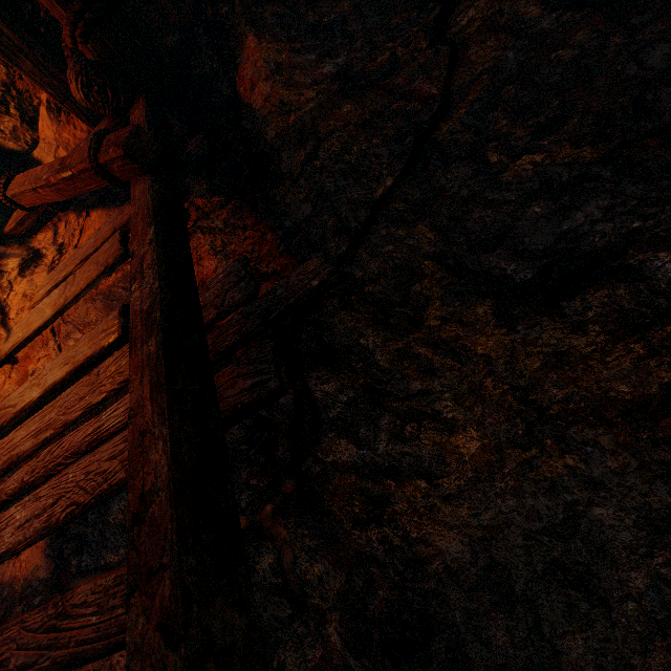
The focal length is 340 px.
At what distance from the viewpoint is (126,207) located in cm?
242

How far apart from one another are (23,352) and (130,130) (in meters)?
2.09

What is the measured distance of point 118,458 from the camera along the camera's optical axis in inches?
58.4

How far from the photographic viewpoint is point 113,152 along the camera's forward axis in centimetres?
166

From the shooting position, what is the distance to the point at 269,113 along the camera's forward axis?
6.84 feet

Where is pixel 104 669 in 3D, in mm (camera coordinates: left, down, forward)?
(1120, 1617, 1625)

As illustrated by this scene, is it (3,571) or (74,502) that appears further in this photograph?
(3,571)

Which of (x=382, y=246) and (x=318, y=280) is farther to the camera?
(x=382, y=246)

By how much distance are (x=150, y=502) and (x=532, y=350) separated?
1496 millimetres

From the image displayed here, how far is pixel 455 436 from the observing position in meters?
1.36

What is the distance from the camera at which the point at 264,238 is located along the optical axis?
200cm

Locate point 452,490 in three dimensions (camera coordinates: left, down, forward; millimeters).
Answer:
(-455, 602, 1307)

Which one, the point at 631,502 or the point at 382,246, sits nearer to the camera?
the point at 631,502

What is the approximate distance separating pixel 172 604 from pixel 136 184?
6.10 ft

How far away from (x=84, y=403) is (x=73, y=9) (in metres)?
2.16

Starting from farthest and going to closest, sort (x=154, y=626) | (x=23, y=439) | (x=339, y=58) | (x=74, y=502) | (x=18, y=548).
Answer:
(x=339, y=58)
(x=23, y=439)
(x=18, y=548)
(x=74, y=502)
(x=154, y=626)

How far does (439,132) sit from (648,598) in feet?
6.93

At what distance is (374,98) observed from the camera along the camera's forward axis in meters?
2.03

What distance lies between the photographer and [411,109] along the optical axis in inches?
75.4

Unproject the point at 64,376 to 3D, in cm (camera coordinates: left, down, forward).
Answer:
(159, 24, 197)

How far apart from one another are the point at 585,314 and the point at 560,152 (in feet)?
2.47

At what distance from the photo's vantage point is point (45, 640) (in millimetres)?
1285

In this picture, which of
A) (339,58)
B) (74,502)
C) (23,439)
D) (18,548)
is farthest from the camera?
(339,58)
